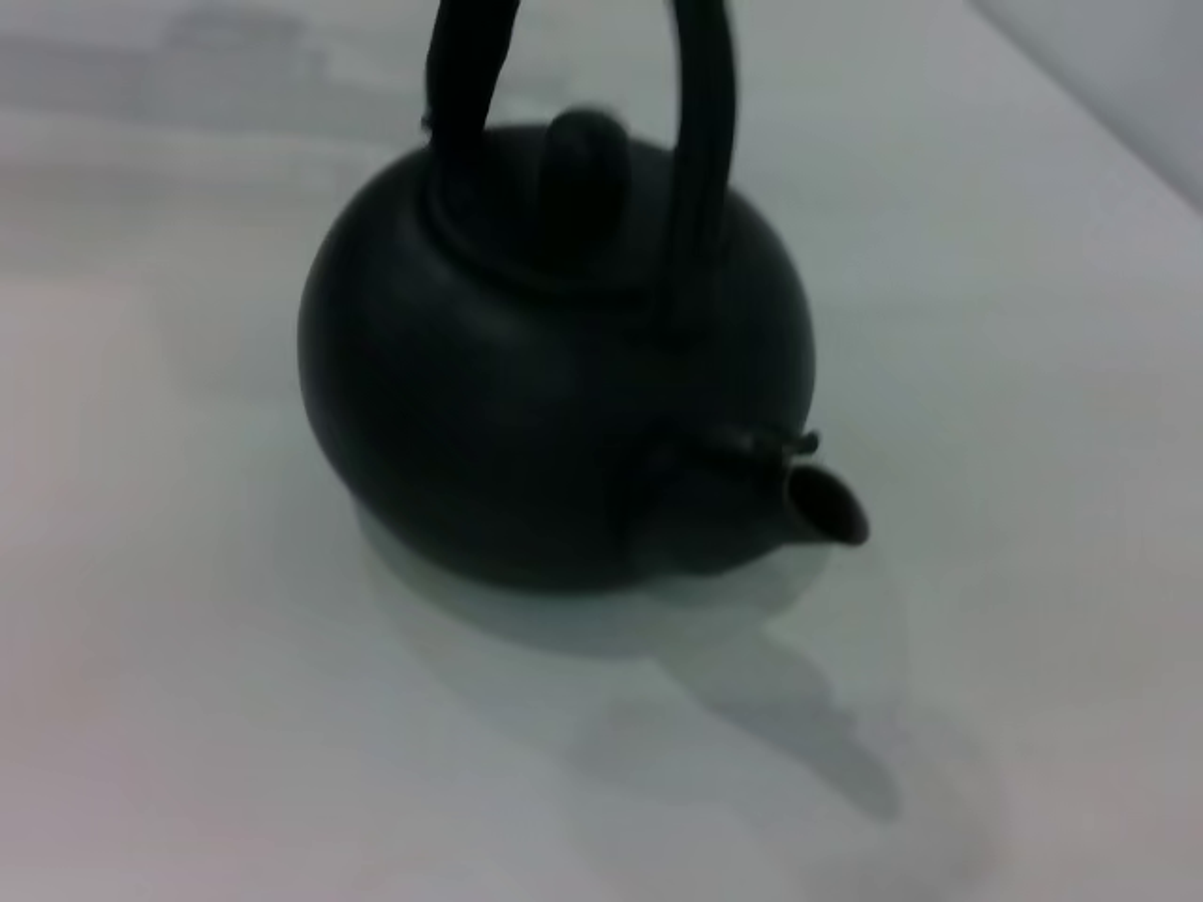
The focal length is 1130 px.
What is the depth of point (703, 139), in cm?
21.6
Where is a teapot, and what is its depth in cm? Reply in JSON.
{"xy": [557, 339], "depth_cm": 23.6}
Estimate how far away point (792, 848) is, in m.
0.253
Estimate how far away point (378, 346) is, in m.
0.247
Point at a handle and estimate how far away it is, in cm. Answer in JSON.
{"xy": [707, 51], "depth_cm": 20.8}
